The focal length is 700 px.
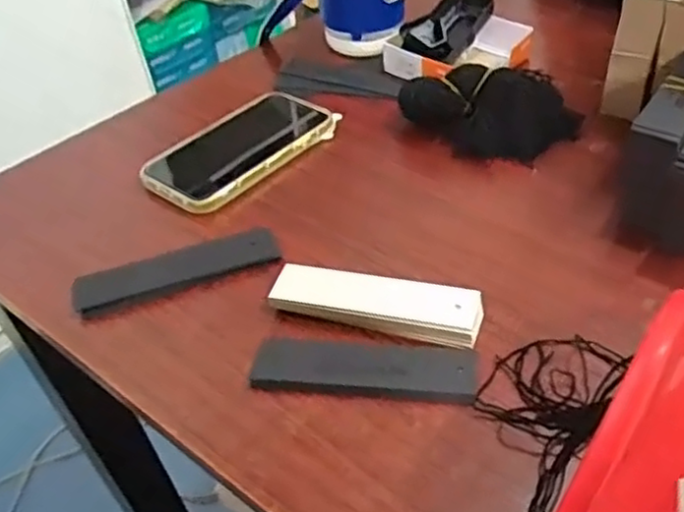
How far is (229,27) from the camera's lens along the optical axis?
1692 mm

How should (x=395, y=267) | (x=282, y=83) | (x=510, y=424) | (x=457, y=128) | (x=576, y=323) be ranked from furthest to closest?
(x=282, y=83) > (x=457, y=128) > (x=395, y=267) > (x=576, y=323) > (x=510, y=424)

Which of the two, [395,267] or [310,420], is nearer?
[310,420]

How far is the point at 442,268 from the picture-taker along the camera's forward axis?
0.484 m

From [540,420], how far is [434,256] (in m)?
0.164

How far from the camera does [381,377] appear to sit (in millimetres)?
391

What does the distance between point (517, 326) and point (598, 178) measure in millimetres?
166

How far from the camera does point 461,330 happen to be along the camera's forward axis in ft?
1.332

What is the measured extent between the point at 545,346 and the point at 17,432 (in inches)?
46.59

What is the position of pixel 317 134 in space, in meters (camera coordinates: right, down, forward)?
(-0.020, -0.102, 0.588)

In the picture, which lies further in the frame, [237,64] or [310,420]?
[237,64]

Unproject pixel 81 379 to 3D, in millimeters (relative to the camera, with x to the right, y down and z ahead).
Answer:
(-260, 124, 724)

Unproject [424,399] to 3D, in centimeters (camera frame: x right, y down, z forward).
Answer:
(4.5, 7.8, 37.9)

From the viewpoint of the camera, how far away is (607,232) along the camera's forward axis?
0.487 meters

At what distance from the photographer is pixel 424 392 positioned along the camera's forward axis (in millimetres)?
383

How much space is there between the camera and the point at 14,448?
1289 mm

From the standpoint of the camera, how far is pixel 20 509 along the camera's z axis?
3.928 ft

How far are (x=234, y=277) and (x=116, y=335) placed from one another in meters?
0.082

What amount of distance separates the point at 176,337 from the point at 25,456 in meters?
0.973

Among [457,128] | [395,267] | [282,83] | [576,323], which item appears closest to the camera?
[576,323]

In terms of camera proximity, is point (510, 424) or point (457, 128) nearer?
point (510, 424)

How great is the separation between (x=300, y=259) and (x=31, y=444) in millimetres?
1001

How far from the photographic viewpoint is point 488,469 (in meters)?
0.346
